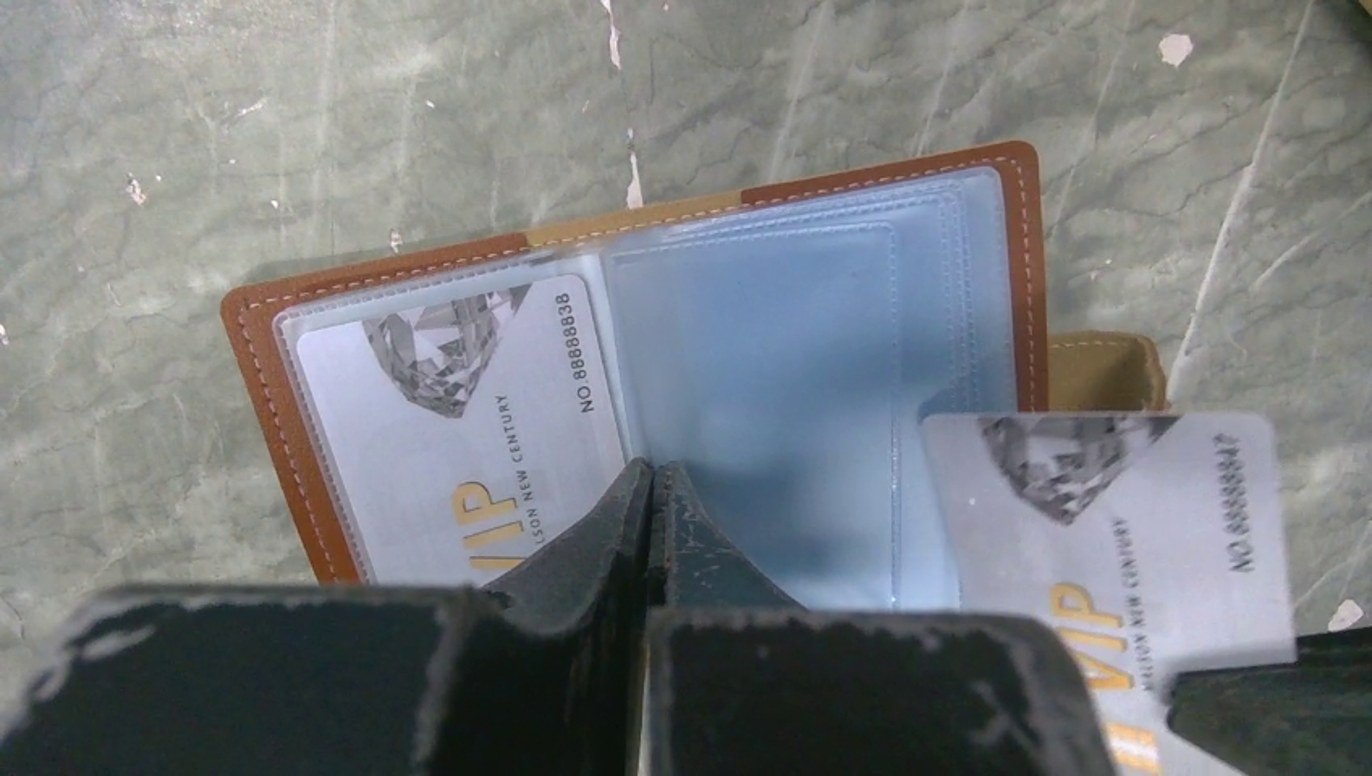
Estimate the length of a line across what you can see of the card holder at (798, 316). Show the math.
Real size ≈ 15.8 cm
Opposite edges: (287, 498), (1046, 362)
Size in pixels = √((1046 - 287)² + (498 - 362)²) = 771 px
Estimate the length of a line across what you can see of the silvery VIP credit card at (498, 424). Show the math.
Real size ≈ 5.7 cm
Opposite edges: (327, 465), (608, 398)
Size in pixels = √((608 - 327)² + (465 - 398)²) = 289 px
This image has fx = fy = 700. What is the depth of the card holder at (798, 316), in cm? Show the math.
Depth = focal length × real size / size in pixels = 700 × 15.8 / 771 = 14.3 cm
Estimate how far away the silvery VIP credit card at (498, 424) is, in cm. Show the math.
Depth = focal length × real size / size in pixels = 700 × 5.7 / 289 = 13.8 cm
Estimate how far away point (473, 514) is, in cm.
14.2
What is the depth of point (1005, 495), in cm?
13.0
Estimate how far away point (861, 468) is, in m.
0.146
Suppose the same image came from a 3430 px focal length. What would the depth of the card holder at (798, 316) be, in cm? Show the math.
Depth = focal length × real size / size in pixels = 3430 × 15.8 / 771 = 70.3 cm
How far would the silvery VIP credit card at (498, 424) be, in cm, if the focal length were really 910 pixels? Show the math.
Depth = focal length × real size / size in pixels = 910 × 5.7 / 289 = 17.9 cm
